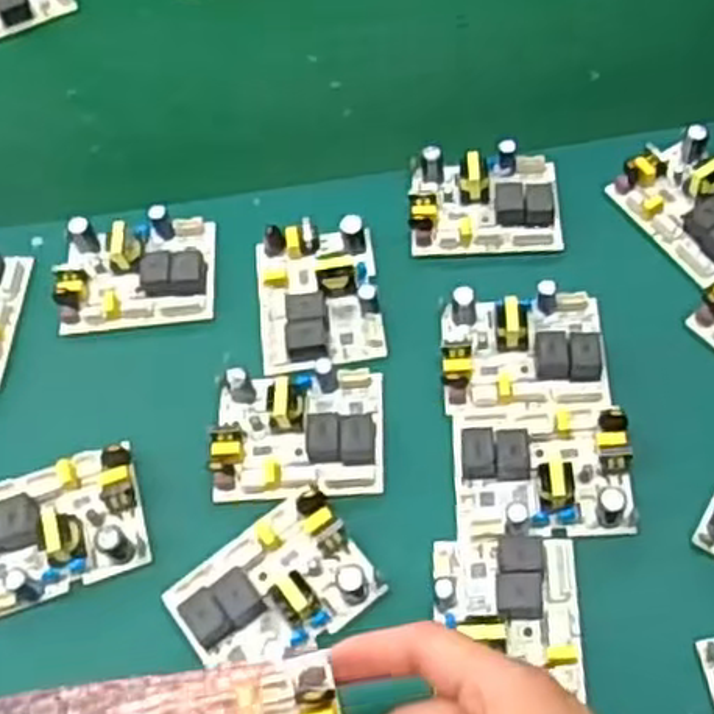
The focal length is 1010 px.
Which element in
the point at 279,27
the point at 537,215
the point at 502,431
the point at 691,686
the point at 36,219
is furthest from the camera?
the point at 279,27

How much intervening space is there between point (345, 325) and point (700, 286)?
18.6 cm

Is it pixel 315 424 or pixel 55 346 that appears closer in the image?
pixel 315 424

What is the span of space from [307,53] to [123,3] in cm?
15.1

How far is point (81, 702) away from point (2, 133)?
41.1 cm

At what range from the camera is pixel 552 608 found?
44.4 cm

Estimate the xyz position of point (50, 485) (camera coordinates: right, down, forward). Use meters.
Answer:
(-0.145, 0.060, 0.498)

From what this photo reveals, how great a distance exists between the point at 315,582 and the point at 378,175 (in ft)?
0.778

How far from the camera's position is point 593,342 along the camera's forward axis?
491 millimetres

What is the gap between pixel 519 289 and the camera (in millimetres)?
528

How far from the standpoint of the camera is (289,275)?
53.9 centimetres

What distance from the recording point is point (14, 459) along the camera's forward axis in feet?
1.710

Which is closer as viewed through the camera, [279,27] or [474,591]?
[474,591]

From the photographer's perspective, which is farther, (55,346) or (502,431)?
(55,346)

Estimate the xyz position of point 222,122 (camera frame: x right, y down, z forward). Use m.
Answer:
(-0.084, -0.147, 0.626)

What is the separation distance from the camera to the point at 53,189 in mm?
615

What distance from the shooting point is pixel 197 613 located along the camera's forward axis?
0.449 meters

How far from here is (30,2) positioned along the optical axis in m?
0.704

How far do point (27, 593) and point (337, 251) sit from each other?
22.1 cm

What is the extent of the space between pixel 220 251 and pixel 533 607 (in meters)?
0.254

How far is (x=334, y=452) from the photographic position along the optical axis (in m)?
0.478

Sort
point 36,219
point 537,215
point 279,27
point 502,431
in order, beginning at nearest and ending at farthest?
point 502,431
point 537,215
point 36,219
point 279,27

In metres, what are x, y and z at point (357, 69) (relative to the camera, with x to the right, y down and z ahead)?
(0.000, -0.188, 0.645)
